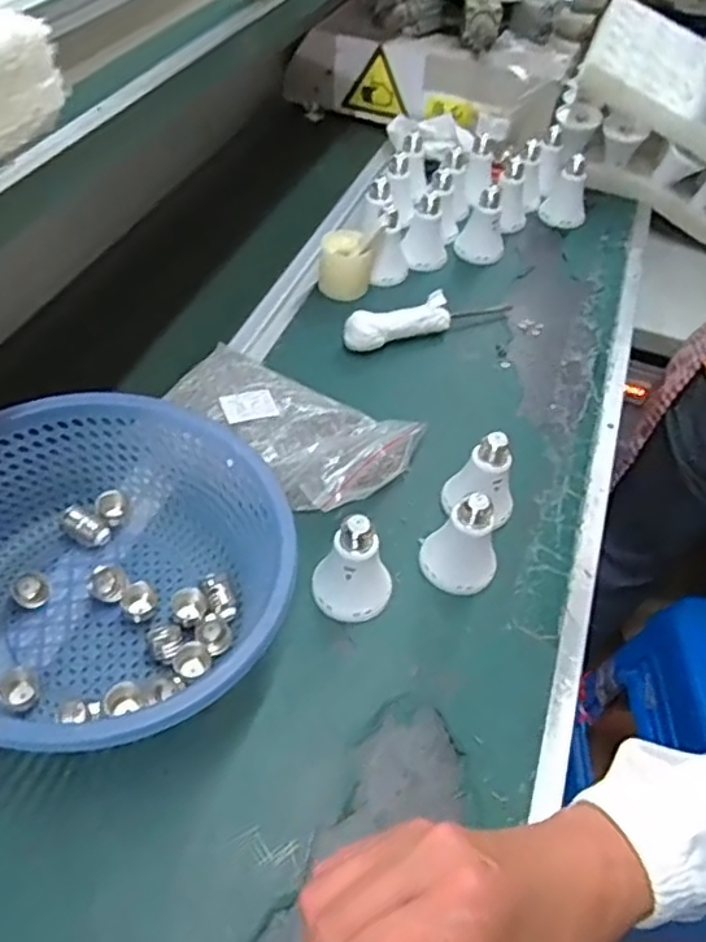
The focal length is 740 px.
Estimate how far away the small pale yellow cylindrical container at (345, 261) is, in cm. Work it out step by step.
Opposite edges: (345, 229), (345, 302)
Real span: about 8.8 cm
Apparent span = 302 - 229 = 73 px
Depth = focal length * real span / apparent span = 740 * 8.8 / 73 = 89.2 cm
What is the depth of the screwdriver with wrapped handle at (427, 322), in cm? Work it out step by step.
Opposite edges: (346, 349), (510, 305)
Real span: about 19.6 cm
Apparent span = sqrt((510 - 346)^2 + (349 - 305)^2) = 170 px
Depth = focal length * real span / apparent span = 740 * 19.6 / 170 = 85.3 cm
